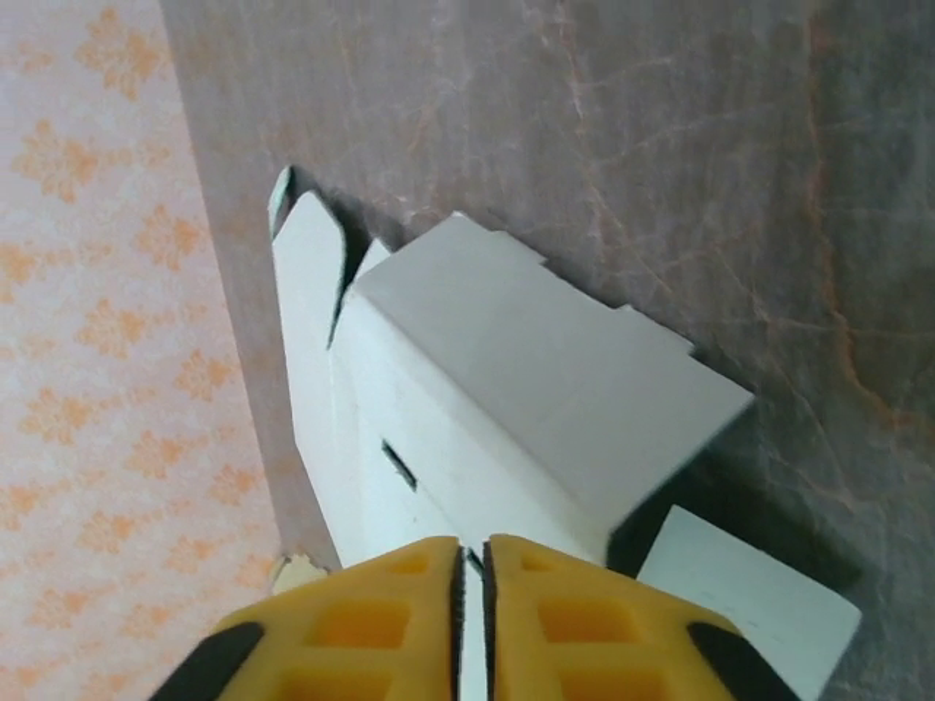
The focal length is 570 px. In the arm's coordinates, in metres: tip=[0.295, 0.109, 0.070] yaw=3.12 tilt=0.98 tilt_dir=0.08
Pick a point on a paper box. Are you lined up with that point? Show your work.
Paper box: pixel (541, 387)
Spot straight below the gripper: (563, 511)
Gap right in the image ≈ -0.022 m
Gap up in the image ≈ 0.009 m
Image right, in the arm's axes = (cos(yaw), sin(yaw)) = (cos(3.12), sin(3.12)) = (-1.000, 0.022)
Image up, in the arm's axes = (-sin(yaw), cos(yaw)) = (-0.022, -1.000)
Move = gap right · image right + gap up · image up = -0.022 · (-1.000, 0.022) + 0.009 · (-0.022, -1.000) = (0.022, -0.009) m
Target = tip + move = (0.295, 0.109) + (0.022, -0.009) = (0.317, 0.100) m
Distance to move = √(0.022² + (-0.009)²) = 0.024 m
Lined up (within 0.02 m)? 0.024 ≥ 0.02, so no
